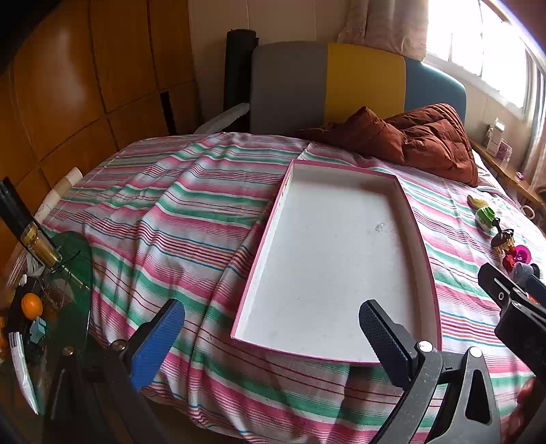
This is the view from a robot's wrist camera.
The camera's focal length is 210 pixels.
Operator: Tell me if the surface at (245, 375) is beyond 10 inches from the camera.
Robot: no
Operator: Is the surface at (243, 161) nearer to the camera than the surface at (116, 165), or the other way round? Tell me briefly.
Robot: The surface at (243, 161), by the look of it.
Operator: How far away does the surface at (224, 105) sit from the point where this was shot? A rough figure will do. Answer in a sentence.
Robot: I'd say 39 inches.
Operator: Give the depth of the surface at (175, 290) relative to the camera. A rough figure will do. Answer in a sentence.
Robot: The surface at (175, 290) sits about 8 inches away.
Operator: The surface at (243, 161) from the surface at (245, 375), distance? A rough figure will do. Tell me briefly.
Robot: Approximately 15 inches.
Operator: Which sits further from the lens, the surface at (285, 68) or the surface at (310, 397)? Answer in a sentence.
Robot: It's the surface at (285, 68).
